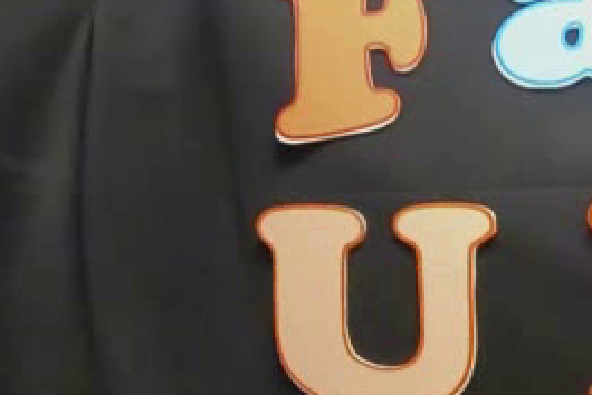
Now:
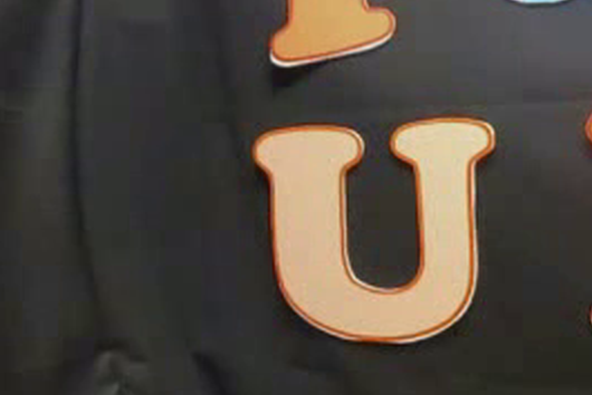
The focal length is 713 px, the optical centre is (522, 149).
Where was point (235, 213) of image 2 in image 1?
[238, 284]
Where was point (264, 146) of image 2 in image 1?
[268, 221]
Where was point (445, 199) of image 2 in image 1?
[446, 281]
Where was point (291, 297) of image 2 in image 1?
[291, 370]
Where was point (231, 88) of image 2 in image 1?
[236, 161]
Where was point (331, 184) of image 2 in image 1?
[333, 262]
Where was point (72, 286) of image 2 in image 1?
[73, 348]
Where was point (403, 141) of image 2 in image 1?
[405, 223]
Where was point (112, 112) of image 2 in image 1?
[118, 178]
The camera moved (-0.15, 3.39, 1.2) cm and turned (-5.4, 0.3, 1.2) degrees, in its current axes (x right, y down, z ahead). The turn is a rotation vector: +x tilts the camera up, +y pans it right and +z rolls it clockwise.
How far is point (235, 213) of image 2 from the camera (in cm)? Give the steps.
Match in image 1: (238, 284)
Lens distortion: too large to triangulate
Estimated depth ≈ 95.4 cm
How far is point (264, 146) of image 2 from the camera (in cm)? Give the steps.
Match in image 1: (268, 221)
Lens distortion: too large to triangulate
Estimated depth ≈ 94.8 cm
